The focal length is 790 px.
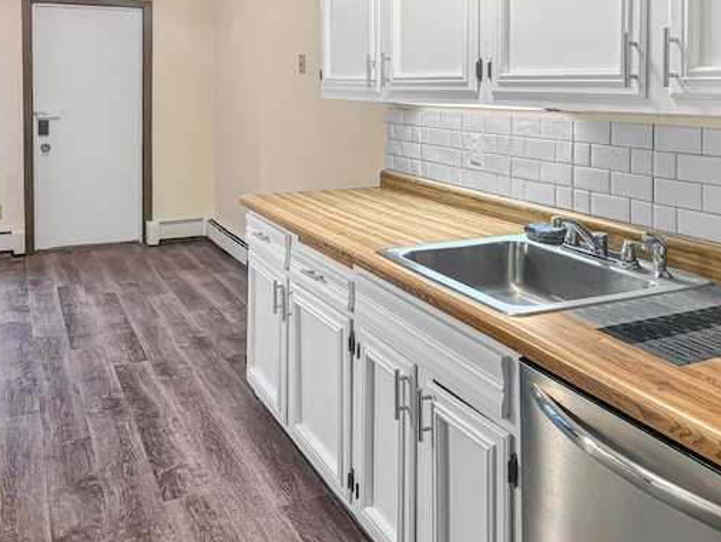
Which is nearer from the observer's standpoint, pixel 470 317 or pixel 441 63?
pixel 470 317

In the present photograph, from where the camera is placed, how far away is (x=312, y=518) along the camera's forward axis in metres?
2.45

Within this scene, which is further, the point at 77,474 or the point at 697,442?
the point at 77,474

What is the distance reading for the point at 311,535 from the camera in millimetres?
2367

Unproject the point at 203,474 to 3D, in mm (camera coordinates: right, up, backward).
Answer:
(-537, -694, -2749)

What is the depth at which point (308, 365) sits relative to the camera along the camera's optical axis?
260 centimetres

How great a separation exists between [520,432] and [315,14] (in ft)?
11.2

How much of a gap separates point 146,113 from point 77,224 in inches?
41.1

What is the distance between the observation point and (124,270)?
5759 millimetres

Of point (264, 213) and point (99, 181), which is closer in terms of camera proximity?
point (264, 213)

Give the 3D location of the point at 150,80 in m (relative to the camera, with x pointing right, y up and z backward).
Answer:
(-1.68, 1.53, -6.41)

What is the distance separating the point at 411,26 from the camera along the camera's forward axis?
249cm

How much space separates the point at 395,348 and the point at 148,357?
229 centimetres

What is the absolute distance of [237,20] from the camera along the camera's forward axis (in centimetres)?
593

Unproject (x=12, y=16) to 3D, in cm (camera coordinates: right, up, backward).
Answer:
(-258, 188, -596)

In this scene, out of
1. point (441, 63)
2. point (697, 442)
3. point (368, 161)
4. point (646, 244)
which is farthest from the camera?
point (368, 161)

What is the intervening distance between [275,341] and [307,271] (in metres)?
0.49

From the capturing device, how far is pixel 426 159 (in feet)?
10.3

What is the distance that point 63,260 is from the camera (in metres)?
6.05

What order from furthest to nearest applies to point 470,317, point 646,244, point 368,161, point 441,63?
point 368,161, point 441,63, point 646,244, point 470,317

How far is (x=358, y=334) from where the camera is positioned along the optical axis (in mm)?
2179

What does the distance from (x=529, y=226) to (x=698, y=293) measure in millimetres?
650

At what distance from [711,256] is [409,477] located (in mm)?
886
